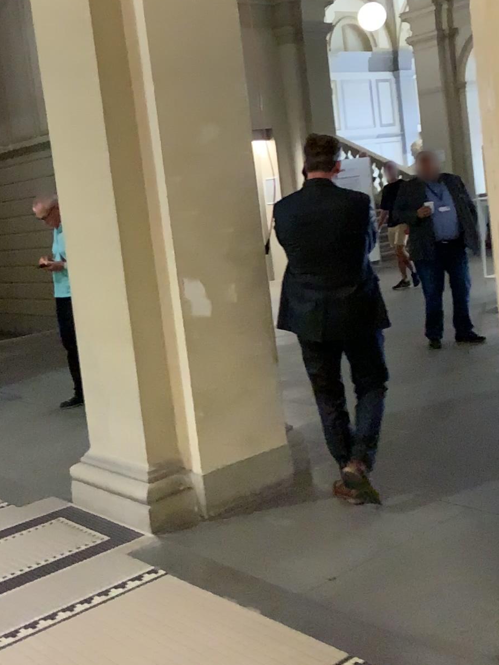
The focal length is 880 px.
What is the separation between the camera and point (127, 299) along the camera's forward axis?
4197 millimetres

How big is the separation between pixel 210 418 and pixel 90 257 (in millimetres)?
990

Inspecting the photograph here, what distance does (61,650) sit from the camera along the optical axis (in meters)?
3.17

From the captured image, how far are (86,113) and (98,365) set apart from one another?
1.26m

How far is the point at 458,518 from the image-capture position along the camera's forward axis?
3973 mm

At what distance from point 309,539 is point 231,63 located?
2.30 m

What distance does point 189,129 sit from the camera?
418cm

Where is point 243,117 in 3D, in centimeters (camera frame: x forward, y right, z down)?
(441, -3, -109)

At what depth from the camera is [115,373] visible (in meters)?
4.35

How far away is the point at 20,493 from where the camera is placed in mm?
5000

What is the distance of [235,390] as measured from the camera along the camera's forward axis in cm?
445

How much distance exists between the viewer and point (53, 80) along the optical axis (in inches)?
169

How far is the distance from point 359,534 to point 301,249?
1.28 metres

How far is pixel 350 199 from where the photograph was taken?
4056mm

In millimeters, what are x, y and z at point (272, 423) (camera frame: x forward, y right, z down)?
(4618, 117, 465)

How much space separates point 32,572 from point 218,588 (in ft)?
2.91

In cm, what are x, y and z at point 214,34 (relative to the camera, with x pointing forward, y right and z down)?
(422, -17, -146)
